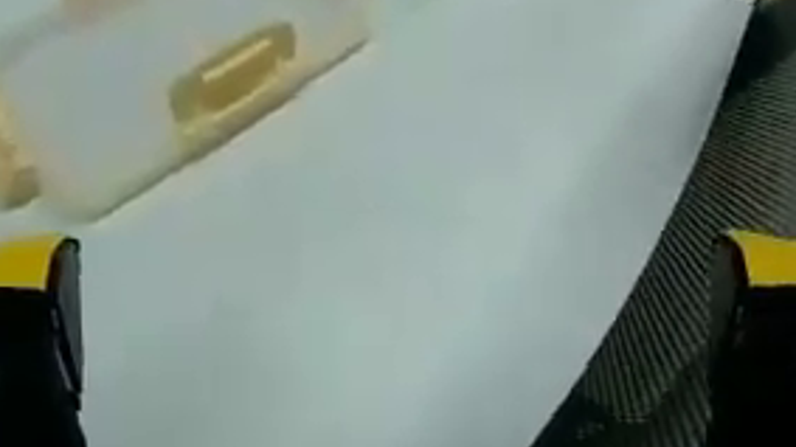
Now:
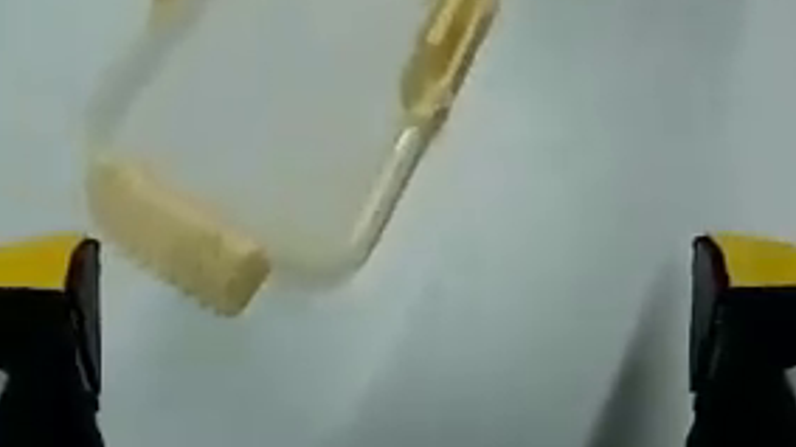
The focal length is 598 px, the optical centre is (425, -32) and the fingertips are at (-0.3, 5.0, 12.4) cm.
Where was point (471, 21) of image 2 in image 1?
[261, 83]
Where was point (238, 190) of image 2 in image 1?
[50, 134]
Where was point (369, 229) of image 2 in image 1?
[117, 195]
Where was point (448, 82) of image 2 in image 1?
[222, 120]
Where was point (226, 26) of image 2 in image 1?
[107, 29]
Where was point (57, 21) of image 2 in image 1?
out of view
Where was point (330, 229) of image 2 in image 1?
[92, 184]
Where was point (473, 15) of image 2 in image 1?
[266, 81]
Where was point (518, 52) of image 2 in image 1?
[308, 125]
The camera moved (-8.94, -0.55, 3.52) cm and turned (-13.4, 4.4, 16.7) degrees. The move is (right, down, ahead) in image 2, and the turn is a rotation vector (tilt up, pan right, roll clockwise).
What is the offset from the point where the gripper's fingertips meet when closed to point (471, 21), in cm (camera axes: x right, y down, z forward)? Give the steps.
In image 1: (261, 83)
Lens distortion: small
Corrected for the turn = (261, 83) rotated by (13.4, -4.4, -16.7) degrees = (236, -7)
Parallax in x = 236 - 471 = -235 px
Pixels from centre = 236 - 425 = -189 px
Depth = (focal length * move right - pixels from centre * move ahead) / parallax = (598 * (-8.94) - (-189) * 3.52) / (-235) = (-5346.12 - (-665.28)) / (-235) = -4680.84 / (-235) = 19.9 cm
Right of the camera = (x - centre x) * depth / focal length = (471 - 425) * 19.9 / 598 = 1.5 cm
Down from the camera = (y - centre y) * depth / focal length = (21 - (-32)) * 19.9 / 598 = 1.8 cm
Offset = (right, down, depth) - fingertips = (1.5, 1.8, 19.9) - (-0.3, 5.0, 12.4) = (1.8, -3.2, 7.5) cm
Between the fingers? no
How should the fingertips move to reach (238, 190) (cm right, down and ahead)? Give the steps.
In image 1: (50, 134)
Lens distortion: too large to triangulate
Depth by eye: about 17.2 cm
Right of the camera: about -5.9 cm
Down from the camera: about 7.0 cm
Offset = (right, down, depth) - fingertips = (-5.9, 7.0, 17.2) - (-0.3, 5.0, 12.4) = (-5.6, 2.0, 4.8) cm
Between the fingers? no
